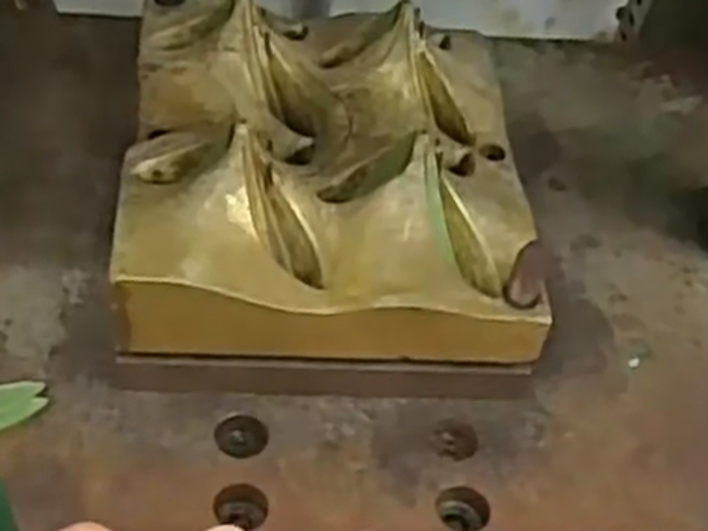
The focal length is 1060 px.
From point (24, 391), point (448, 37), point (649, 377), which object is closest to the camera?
point (24, 391)

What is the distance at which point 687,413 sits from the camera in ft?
1.46

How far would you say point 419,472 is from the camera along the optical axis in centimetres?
41.2

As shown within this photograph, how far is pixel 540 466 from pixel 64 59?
33.4cm

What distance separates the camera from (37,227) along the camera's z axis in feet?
1.57

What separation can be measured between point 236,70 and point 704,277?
24.0cm

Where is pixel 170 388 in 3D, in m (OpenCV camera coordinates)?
(-0.074, 0.049, 0.422)

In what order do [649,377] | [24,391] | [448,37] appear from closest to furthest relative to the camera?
[24,391] → [649,377] → [448,37]

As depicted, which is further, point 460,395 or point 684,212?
point 684,212

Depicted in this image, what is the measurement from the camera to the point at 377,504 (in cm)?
40.0

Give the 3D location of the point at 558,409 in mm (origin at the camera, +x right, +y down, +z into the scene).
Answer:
(85, 60, 442)

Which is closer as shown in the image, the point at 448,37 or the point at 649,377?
the point at 649,377

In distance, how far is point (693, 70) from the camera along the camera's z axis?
0.62m

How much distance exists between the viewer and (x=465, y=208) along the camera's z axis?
0.42 m

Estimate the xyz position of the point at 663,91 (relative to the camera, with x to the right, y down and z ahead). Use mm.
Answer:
(176, -99, 609)

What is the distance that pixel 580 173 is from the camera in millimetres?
548

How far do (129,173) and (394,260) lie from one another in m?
0.11

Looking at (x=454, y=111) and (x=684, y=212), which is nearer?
(x=454, y=111)

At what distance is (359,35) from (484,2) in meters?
0.56

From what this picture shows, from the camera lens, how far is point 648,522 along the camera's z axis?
1.352 feet

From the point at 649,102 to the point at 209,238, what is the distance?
12.27 inches

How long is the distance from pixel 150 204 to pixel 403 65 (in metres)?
0.14

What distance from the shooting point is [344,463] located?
0.41 metres
